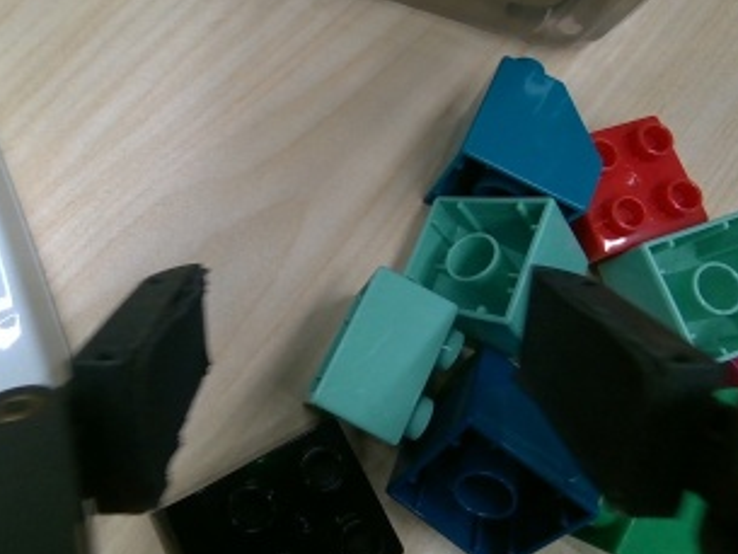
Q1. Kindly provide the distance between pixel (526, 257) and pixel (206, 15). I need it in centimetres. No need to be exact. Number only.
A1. 12

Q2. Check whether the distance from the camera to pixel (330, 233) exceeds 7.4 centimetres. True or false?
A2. true

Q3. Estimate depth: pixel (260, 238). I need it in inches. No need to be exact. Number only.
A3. 6

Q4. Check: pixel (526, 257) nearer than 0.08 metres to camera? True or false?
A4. false

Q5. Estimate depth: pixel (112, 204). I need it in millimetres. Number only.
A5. 135

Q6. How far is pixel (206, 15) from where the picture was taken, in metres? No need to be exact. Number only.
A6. 0.15

